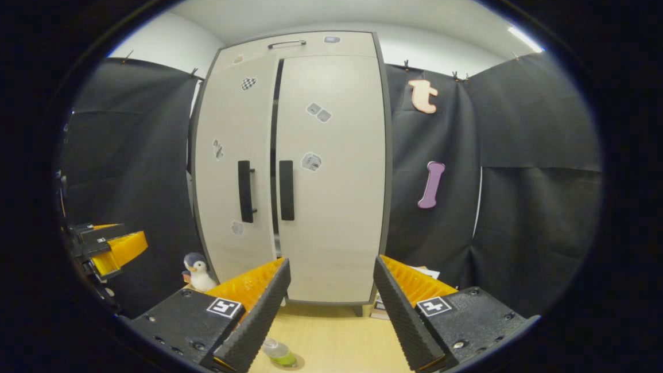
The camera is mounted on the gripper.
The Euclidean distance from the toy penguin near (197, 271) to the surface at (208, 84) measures 76 centimetres.
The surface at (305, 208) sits 39 centimetres from the camera.
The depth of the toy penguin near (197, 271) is 50 centimetres.
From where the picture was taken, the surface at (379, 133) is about 38 centimetres away.
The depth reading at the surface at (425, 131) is 88 centimetres.
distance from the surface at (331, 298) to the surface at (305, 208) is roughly 32 centimetres
